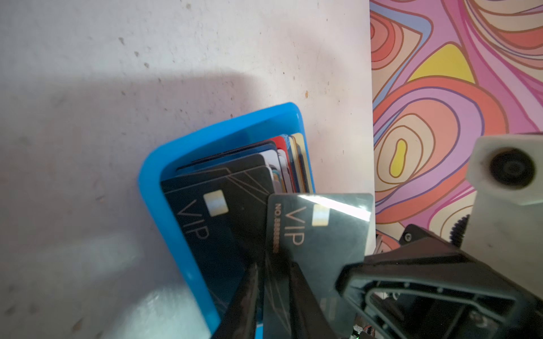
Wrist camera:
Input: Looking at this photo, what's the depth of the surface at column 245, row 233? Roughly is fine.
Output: The surface at column 245, row 233 appears at a camera distance of 9 cm.
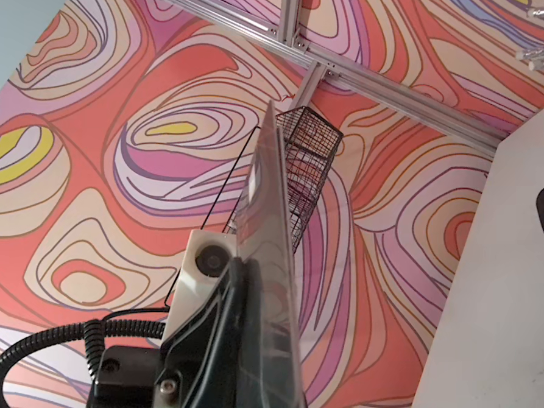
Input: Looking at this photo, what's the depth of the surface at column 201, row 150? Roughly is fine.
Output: The surface at column 201, row 150 appears at a camera distance of 80 cm.
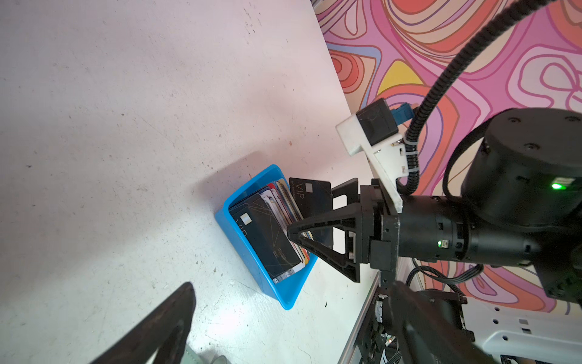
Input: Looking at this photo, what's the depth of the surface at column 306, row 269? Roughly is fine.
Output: The surface at column 306, row 269 appears at a camera distance of 25 cm.
